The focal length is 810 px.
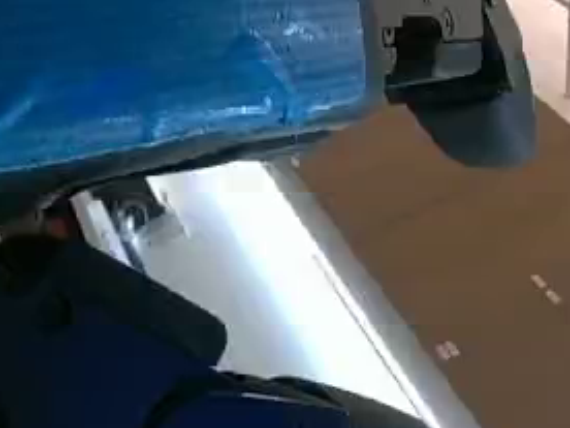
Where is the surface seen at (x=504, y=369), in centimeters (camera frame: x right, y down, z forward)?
(58.7, 41.3, 209.1)

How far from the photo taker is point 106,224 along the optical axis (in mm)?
3019

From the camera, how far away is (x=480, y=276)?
7.645 ft

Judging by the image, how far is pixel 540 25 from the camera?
11.393ft

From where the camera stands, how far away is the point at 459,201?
100.94 inches

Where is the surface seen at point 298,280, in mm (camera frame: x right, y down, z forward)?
(54, 237, 2882)

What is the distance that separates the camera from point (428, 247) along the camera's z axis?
8.070 feet

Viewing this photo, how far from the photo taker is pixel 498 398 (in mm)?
2033

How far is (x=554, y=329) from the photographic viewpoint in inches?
83.94

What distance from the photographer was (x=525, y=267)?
231.2 centimetres

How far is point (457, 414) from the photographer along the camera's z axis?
6.738 ft
